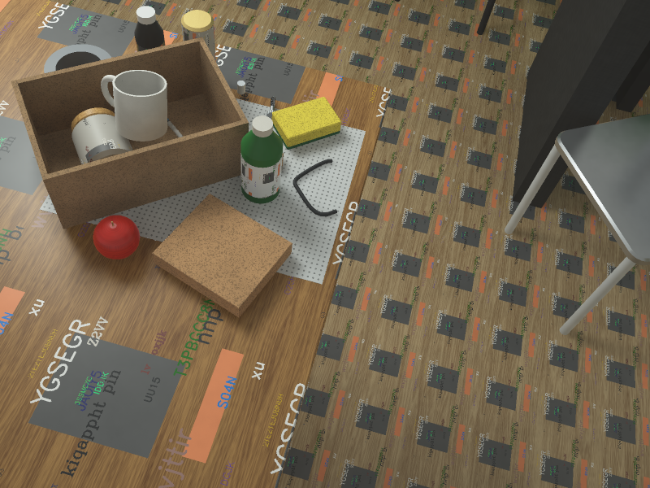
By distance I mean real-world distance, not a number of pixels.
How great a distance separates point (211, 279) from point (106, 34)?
1.912 feet

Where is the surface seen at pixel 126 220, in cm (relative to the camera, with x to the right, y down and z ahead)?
(-28.6, -3.3, 94.9)

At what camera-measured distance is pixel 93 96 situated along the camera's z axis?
3.494 ft

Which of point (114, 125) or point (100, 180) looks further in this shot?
point (114, 125)

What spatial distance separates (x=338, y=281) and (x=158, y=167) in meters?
1.114

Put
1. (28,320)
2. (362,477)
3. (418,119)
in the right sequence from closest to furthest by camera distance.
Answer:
(28,320) < (362,477) < (418,119)

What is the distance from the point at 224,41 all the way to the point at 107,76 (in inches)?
64.94

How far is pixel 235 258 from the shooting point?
962 millimetres

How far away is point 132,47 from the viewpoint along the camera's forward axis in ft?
3.996

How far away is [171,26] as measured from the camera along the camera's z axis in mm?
2571

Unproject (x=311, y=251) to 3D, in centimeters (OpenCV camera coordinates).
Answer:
(-2.1, 1.2, 101.7)

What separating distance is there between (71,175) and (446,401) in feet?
4.234

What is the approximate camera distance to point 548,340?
1994mm

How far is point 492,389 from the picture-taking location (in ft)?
6.204

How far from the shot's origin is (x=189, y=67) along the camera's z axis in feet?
3.626

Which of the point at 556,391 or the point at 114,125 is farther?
the point at 556,391

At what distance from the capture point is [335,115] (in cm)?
113.6
